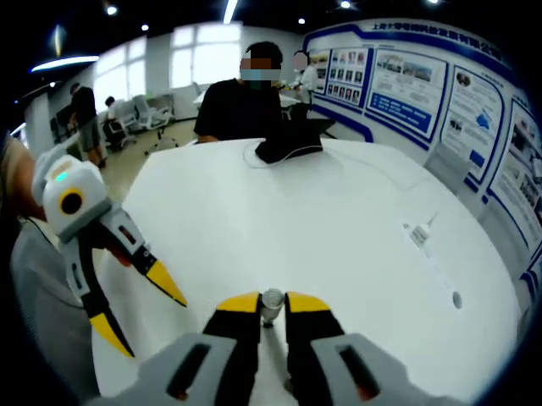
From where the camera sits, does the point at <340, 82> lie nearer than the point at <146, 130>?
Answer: Yes
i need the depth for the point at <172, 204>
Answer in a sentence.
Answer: Its depth is about 11.9 inches.
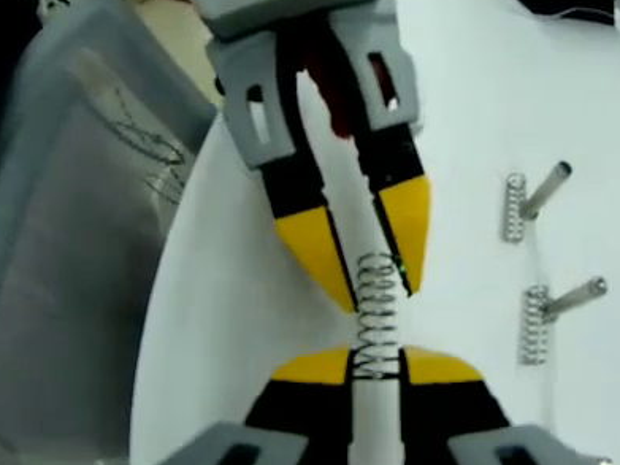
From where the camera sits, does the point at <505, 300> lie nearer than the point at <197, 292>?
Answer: Yes
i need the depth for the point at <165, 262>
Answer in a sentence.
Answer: Its depth is about 8.8 inches.
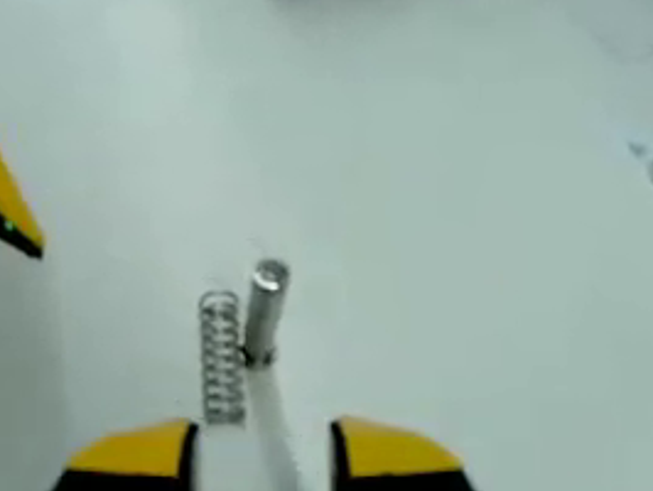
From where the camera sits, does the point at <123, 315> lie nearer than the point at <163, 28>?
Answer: Yes
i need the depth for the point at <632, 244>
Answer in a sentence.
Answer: Its depth is about 11.2 inches.
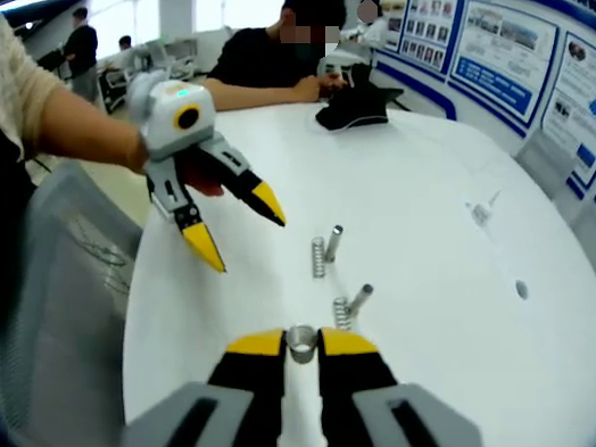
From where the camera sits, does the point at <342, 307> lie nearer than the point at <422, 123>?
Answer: Yes
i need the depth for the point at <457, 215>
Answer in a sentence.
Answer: Its depth is about 14.9 inches.
